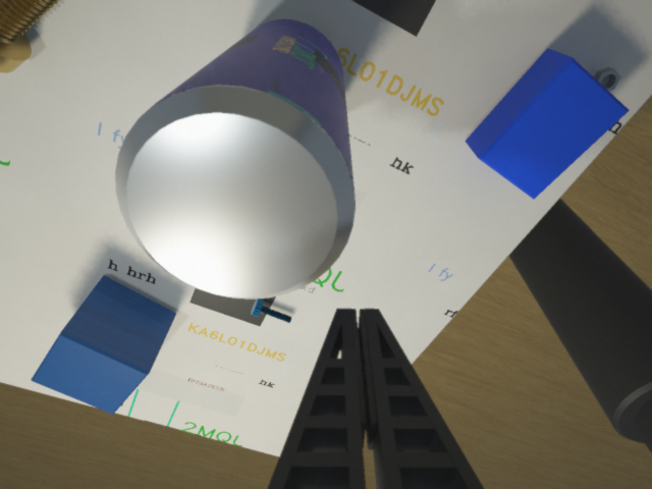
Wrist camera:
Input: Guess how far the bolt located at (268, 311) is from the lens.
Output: 27.5 centimeters
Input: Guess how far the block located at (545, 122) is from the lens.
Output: 18.4 centimeters
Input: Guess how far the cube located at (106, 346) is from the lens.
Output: 23.7 centimeters
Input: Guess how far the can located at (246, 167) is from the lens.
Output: 8.2 centimeters
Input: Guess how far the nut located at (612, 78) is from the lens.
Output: 19.6 centimeters
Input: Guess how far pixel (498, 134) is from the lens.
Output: 18.9 centimeters
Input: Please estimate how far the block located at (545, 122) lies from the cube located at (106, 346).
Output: 25.7 centimeters
